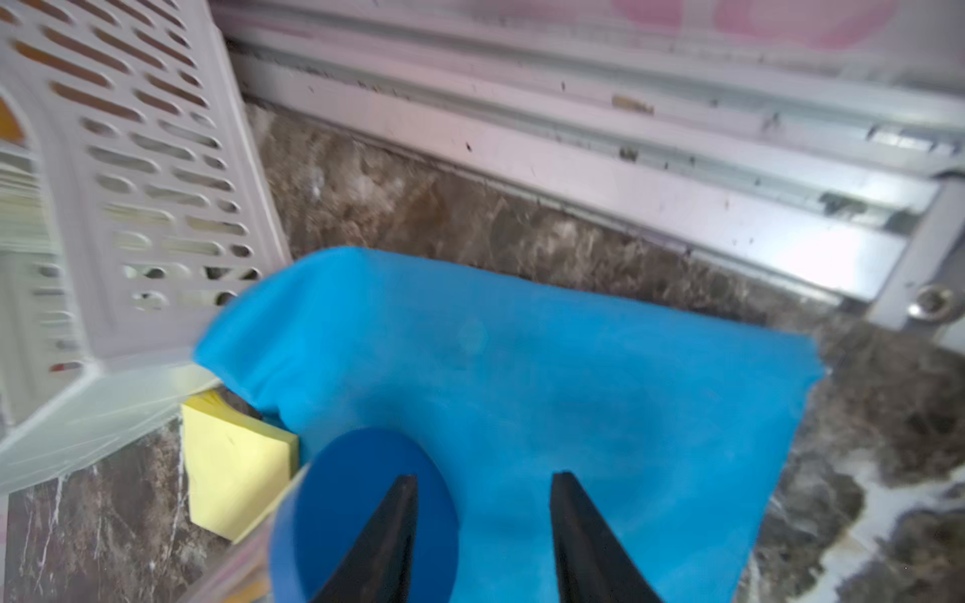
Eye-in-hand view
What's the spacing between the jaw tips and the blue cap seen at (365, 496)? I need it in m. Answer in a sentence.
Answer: The blue cap seen at (365, 496) sits 0.049 meters from the gripper's fingertips.
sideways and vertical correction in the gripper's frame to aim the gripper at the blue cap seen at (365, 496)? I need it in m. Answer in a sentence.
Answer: Aligning the claw with the blue cap seen at (365, 496) in the gripper's frame takes 0.041 meters left and 0.023 meters down.
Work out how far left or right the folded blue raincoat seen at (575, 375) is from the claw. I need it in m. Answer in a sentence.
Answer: Relative to the jaws, the side-to-side position of the folded blue raincoat seen at (575, 375) is 0.035 meters right.
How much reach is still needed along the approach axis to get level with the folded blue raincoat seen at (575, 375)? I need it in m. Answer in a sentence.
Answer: The forward distance from the fingertips along the gripper's pointing direction to the folded blue raincoat seen at (575, 375) is 0.037 meters.
